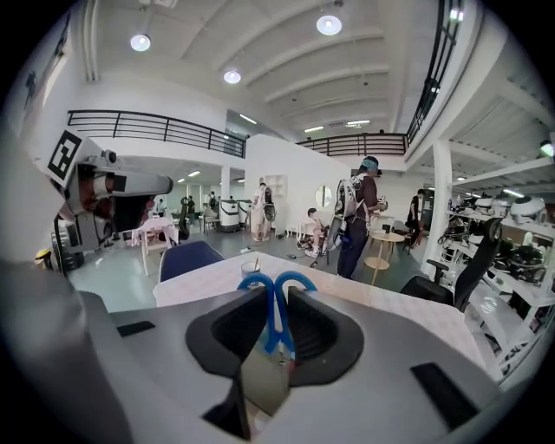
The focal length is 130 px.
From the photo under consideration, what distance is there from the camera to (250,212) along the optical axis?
15.048 ft

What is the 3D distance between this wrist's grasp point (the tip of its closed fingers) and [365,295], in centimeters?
57.0

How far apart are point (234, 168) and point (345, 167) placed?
159.87 inches

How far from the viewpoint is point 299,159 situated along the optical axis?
3.754 meters

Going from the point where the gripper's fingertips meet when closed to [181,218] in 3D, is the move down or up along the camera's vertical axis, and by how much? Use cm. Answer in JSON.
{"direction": "up", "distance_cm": 15.9}

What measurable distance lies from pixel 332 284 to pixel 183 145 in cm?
497.6

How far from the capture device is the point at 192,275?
55.1cm

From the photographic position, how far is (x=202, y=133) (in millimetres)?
3846

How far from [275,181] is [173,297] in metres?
4.160

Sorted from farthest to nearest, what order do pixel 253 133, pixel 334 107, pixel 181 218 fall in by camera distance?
pixel 253 133 → pixel 334 107 → pixel 181 218

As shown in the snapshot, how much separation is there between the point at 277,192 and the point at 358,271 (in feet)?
10.594

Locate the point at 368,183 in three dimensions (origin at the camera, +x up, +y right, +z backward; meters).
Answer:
(0.432, 0.978, -1.220)

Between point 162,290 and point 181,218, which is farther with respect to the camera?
point 181,218

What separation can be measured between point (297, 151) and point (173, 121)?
422.2cm

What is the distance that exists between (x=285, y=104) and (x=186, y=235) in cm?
759.1

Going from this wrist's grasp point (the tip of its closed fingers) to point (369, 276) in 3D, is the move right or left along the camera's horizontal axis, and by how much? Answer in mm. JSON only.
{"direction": "right", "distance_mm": 1525}

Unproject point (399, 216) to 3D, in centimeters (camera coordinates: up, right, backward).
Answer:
(28.7, 491.9, -421.5)

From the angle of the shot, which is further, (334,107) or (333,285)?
(334,107)

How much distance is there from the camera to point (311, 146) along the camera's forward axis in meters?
5.189

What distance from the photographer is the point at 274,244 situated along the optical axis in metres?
3.325

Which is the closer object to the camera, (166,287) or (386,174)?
(166,287)

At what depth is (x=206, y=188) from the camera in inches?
346.75

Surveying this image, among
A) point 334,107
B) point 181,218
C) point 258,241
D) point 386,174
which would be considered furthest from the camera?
point 334,107

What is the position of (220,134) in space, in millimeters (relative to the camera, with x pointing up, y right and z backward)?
(3549, -2303, -4424)

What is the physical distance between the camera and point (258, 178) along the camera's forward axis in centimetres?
476.4

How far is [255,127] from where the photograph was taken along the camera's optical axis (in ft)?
21.658

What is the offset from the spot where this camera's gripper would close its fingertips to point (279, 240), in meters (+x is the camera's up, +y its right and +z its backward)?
(-0.437, 0.046, -3.577)
